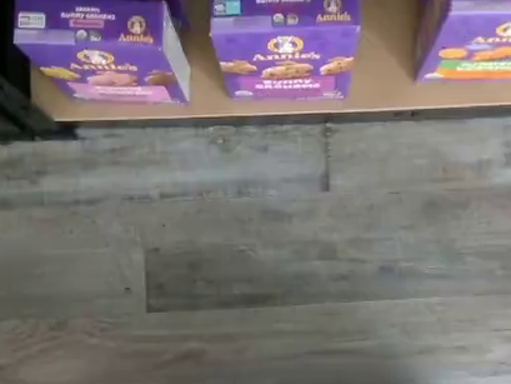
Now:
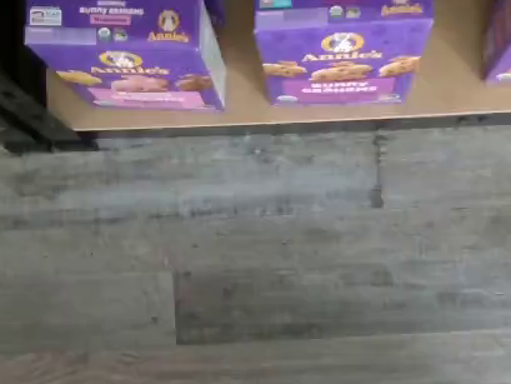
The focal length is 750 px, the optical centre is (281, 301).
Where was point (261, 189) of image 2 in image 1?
[223, 174]
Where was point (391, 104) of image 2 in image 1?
[335, 100]
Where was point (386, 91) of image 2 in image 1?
[329, 88]
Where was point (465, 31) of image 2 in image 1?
[399, 37]
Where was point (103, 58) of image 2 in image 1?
[80, 55]
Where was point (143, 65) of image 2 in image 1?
[114, 62]
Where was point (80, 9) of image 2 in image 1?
[61, 14]
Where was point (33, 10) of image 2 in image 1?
[20, 15]
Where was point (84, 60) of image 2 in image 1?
[64, 58]
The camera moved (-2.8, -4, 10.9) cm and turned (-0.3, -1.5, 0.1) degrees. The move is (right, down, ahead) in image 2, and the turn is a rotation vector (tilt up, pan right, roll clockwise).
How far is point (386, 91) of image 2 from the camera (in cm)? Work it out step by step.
Same point in image 1: (329, 88)
Lens distortion: small
Without the rotation = (329, 88) rotated by (0.3, 1.5, -0.1) degrees = (348, 83)
Parallax in x = 348 − 386 = -38 px
Pixels from centre = 348 − 281 = 67 px
Depth = (focal length × move right − pixels from centre × move ahead) / parallax = (750 × (-2.8) − 67 × 10.9) / (-38) = (-2100 − 730.3) / (-38) = -2830.3 / (-38) = 74.5 cm
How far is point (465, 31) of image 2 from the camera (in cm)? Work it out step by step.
Same point in image 1: (399, 37)
Lens distortion: small
Without the rotation = (399, 37) rotated by (0.3, 1.5, -0.1) degrees = (419, 31)
Parallax in x = 419 − 465 = -46 px
Pixels from centre = 419 − 281 = 138 px
Depth = (focal length × move right − pixels from centre × move ahead) / parallax = (750 × (-2.8) − 138 × 10.9) / (-46) = (-2100 − 1504.2) / (-46) = -3604.2 / (-46) = 78.4 cm
